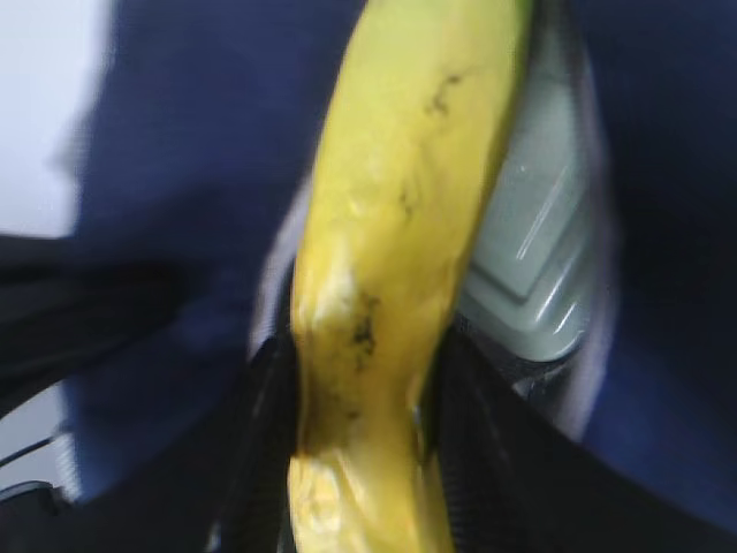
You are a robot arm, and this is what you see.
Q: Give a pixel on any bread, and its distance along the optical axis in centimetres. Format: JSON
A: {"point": null, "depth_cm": null}
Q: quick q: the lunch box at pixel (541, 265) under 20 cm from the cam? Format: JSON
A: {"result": true}
